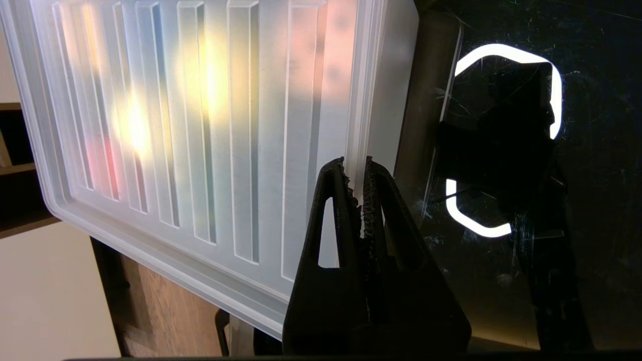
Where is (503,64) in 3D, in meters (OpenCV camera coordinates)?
(0.088, -0.058, 0.157)

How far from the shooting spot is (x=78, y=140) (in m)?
0.234

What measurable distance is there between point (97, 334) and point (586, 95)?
1.437 m

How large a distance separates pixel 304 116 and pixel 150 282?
121.1cm

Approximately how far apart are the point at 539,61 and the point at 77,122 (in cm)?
28.6

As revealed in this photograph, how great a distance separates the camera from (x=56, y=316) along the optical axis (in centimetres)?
100.6

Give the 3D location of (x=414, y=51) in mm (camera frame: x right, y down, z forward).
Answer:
(49, -71, 173)

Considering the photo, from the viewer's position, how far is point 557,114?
152 mm

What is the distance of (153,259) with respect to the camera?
0.712 feet

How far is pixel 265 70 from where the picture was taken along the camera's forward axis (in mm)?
157

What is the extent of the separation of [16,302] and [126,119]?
43.31 inches

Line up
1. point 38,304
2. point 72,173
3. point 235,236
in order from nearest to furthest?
point 235,236, point 72,173, point 38,304

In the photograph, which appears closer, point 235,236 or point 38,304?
point 235,236

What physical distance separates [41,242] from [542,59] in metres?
1.254

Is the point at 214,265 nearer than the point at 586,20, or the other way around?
the point at 586,20

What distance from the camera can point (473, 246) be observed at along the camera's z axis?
18.6cm

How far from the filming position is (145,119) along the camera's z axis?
19.8 centimetres

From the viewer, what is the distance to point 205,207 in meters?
0.191

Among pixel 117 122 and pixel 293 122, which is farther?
pixel 117 122

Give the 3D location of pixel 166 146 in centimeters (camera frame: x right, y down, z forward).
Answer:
(-9.5, -2.3, 19.7)

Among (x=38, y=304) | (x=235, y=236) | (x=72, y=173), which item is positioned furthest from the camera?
(x=38, y=304)

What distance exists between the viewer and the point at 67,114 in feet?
0.755

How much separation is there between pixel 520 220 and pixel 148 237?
0.773 ft
